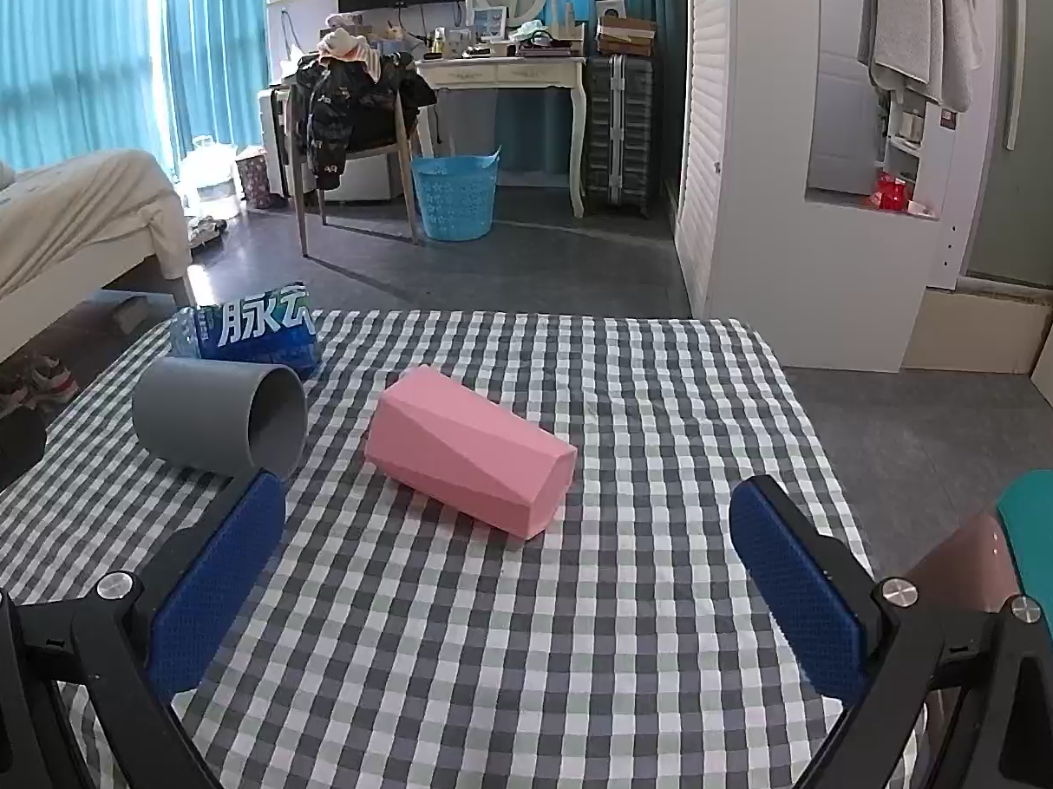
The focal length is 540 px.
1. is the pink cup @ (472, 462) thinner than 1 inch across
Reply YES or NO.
NO.
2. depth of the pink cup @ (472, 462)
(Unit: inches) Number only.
9.7
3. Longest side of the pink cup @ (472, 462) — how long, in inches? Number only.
4.1
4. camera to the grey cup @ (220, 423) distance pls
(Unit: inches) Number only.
10.1
